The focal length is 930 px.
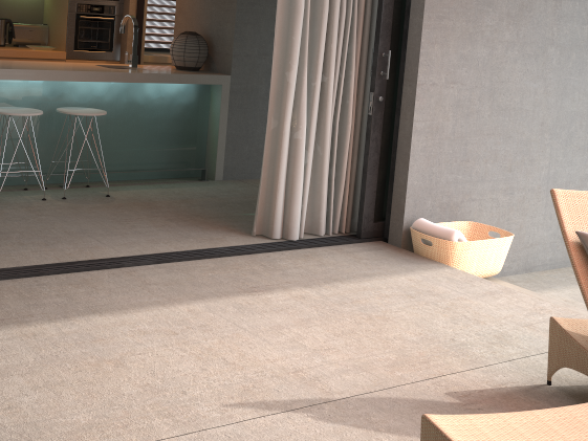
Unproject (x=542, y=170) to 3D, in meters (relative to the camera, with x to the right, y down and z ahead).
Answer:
(1.83, -0.38, 7.00)

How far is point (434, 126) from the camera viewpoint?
620 cm

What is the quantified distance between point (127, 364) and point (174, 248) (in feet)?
5.82

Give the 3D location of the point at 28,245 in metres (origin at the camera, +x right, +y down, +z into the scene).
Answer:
(-1.55, 0.15, 5.39)

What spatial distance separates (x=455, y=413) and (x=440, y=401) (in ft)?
0.35

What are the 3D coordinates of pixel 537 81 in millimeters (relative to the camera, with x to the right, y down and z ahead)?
(1756, -1010, 6745)

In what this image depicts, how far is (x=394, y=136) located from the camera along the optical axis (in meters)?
6.24

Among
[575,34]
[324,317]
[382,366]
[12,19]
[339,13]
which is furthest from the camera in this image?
[12,19]

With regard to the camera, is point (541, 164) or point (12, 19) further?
point (12, 19)

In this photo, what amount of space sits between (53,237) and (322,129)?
1.86 metres

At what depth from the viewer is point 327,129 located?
6.09m

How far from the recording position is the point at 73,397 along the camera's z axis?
3.55 meters

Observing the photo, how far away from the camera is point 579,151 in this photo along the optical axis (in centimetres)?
722

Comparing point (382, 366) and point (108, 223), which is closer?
point (382, 366)

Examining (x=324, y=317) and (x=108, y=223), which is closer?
(x=324, y=317)

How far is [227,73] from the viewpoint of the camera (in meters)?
7.73

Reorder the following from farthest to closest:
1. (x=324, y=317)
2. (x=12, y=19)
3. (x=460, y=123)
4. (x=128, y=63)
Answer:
1. (x=12, y=19)
2. (x=128, y=63)
3. (x=460, y=123)
4. (x=324, y=317)

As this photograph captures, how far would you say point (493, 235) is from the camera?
681 centimetres

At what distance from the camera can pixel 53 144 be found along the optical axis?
23.1ft

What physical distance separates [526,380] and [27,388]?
6.89 ft

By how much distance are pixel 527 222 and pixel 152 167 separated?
299cm

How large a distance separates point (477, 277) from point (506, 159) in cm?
131

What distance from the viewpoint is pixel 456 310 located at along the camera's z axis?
5.06 m
